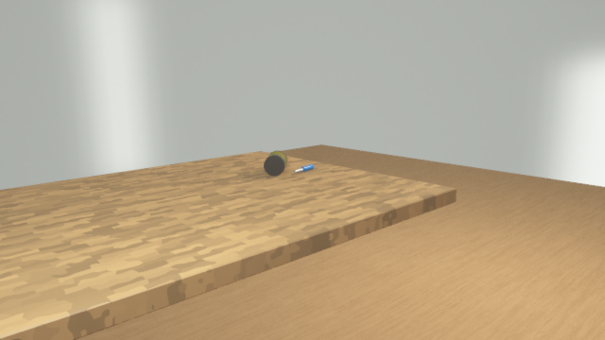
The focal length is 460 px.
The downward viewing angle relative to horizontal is 12°.
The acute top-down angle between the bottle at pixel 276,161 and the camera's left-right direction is 87°.
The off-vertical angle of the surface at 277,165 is 0°.
